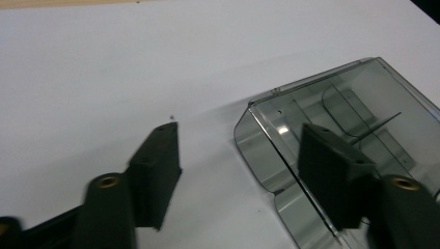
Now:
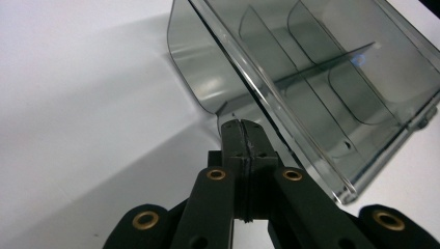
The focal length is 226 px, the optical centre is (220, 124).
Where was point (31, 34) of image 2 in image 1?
[221, 93]
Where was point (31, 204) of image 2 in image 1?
[227, 184]
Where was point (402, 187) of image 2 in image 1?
out of view
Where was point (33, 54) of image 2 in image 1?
[222, 104]
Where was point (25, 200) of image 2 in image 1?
[224, 181]
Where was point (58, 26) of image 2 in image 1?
[232, 89]
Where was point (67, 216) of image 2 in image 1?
[242, 194]
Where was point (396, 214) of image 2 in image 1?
on the gripper
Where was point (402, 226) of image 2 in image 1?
on the gripper
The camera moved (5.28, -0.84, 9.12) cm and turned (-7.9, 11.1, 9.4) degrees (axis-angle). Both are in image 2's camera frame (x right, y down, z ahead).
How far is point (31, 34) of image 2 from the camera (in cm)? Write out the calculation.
Same point in image 1: (221, 93)
Lens distortion: small
Without the rotation = (221, 93) rotated by (7.9, -11.1, -9.4) degrees = (168, 63)
Disparity in x = 168 - 31 = 137 px
Pixels from centre = 168 - 220 = -52 px
Depth = (focal length × move right - pixels from centre × move ahead) / disparity = (226 × 5.28 - (-52) × 9.12) / 137 = (1193.28 - (-474.24)) / 137 = 1667.52 / 137 = 12.2 cm
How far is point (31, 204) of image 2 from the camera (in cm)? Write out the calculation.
Same point in image 1: (227, 184)
Lens distortion: small
Without the rotation = (227, 184) rotated by (7.9, -11.1, -9.4) degrees = (190, 154)
Disparity in x = 190 - 31 = 159 px
Pixels from centre = 190 - 220 = -30 px
Depth = (focal length × move right - pixels from centre × move ahead) / disparity = (226 × 5.28 - (-30) × 9.12) / 159 = (1193.28 - (-273.6)) / 159 = 1466.88 / 159 = 9.2 cm
